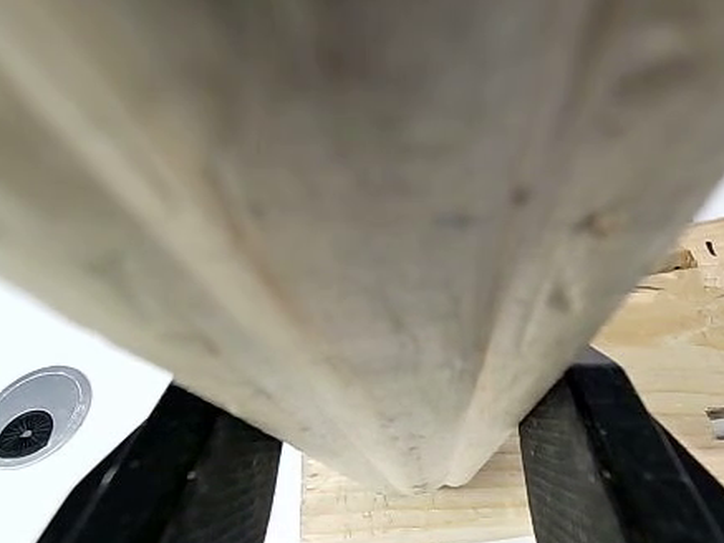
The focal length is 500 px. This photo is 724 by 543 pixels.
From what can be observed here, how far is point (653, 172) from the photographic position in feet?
0.127

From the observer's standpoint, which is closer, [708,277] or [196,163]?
[196,163]

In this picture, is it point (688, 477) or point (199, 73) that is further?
point (688, 477)

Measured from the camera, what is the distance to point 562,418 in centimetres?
6.5

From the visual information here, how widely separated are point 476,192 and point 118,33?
2.5cm

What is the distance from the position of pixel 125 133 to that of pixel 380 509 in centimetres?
17.1

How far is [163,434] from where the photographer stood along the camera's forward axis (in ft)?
0.213

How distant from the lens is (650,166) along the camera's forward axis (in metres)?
0.038

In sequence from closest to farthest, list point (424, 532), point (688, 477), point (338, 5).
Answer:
point (338, 5)
point (688, 477)
point (424, 532)

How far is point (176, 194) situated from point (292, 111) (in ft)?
0.039

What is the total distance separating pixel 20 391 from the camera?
26.3 centimetres

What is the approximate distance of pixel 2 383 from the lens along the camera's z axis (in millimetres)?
268

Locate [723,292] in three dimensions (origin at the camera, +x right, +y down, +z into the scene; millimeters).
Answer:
(164, 9, 214)

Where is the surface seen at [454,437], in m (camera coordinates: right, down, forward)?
(0.014, 0.026, 0.076)

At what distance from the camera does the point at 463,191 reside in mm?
38

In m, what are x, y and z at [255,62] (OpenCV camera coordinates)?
(-0.006, -0.013, 0.032)

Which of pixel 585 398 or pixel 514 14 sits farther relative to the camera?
pixel 585 398

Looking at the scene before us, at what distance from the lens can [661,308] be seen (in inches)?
8.38

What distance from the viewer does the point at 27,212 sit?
41 millimetres

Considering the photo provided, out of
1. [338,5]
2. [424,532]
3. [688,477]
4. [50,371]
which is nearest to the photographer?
[338,5]

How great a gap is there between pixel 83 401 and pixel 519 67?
0.276 m

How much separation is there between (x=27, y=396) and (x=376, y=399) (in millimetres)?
261

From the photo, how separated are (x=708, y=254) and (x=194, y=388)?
0.251m
